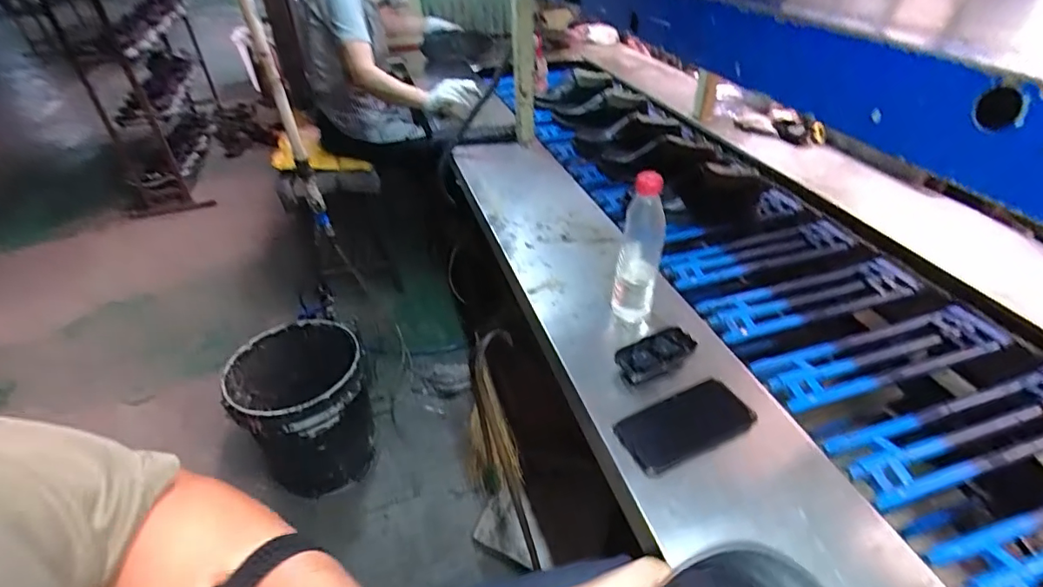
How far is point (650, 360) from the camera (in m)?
0.678
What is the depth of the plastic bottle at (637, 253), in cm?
72.7
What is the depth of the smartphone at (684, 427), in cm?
61.4
